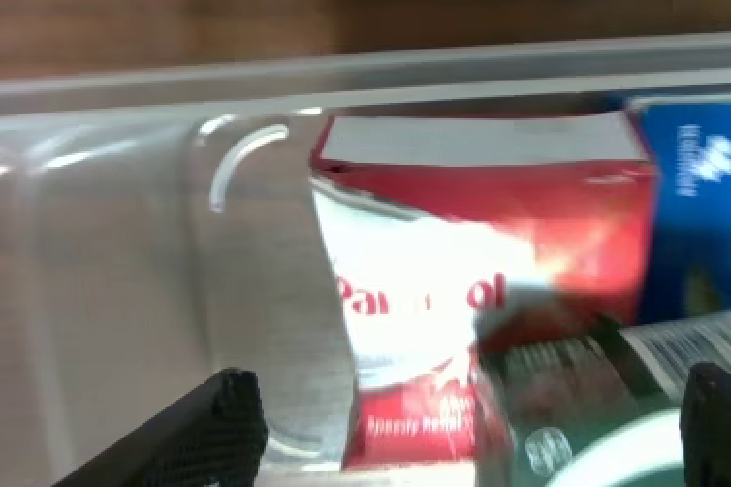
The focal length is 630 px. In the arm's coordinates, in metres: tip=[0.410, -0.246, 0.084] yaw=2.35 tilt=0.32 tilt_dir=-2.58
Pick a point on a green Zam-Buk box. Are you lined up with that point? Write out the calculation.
Green Zam-Buk box: pixel (578, 437)
Where the gripper would land: (440, 312)
Gap right in the image ≈ 0.023 m
Gap up in the image ≈ -0.016 m
Image right, in the arm's axes = (cos(yaw), sin(yaw)) = (cos(2.35), sin(2.35)) = (-0.703, 0.711)
Image up, in the arm's axes = (-sin(yaw), cos(yaw)) = (-0.711, -0.703)
Move = gap right · image right + gap up · image up = 0.023 · (-0.703, 0.711) + (-0.016) · (-0.711, -0.703) = (-0.005, 0.028) m
Goal = tip + move = (0.410, -0.246) + (-0.005, 0.028) = (0.405, -0.218) m
Length of the move = √((-0.005)² + 0.028²) = 0.028 m
Lined up (within 0.02 m)? 0.028 ≥ 0.02, so no
